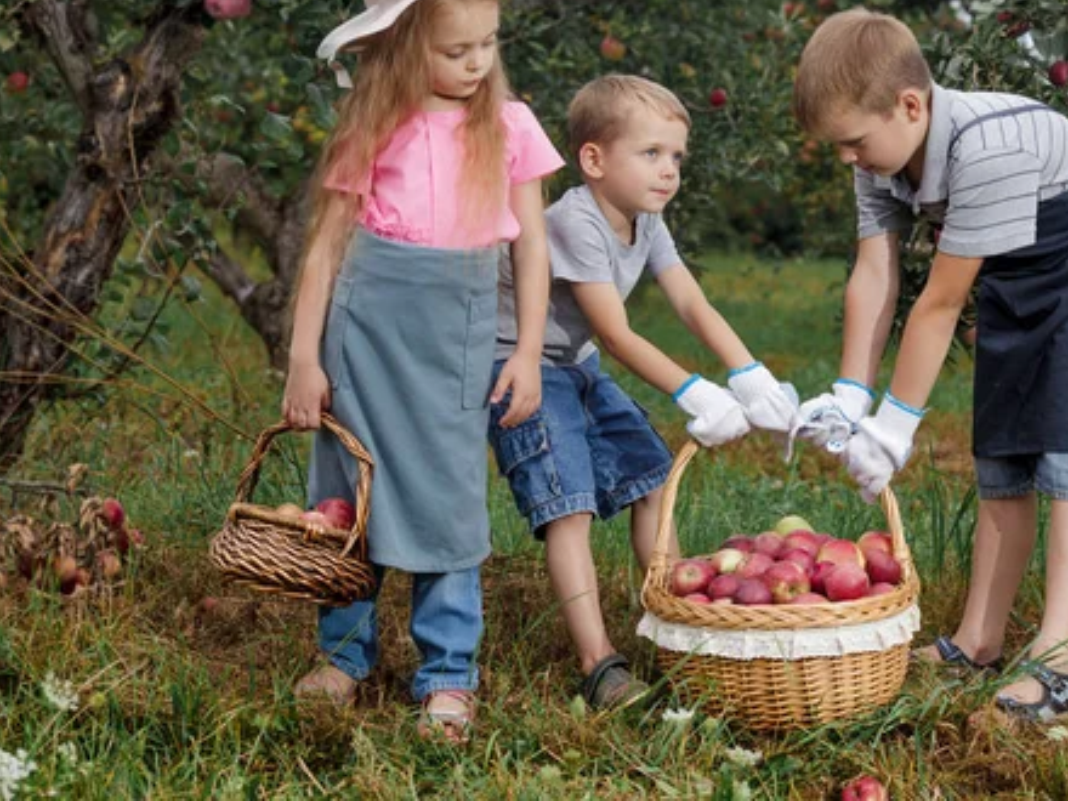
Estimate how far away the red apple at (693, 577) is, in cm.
285.2
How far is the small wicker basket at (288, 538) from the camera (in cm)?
269.1
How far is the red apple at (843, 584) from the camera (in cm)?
277.3
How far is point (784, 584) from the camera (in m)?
2.773
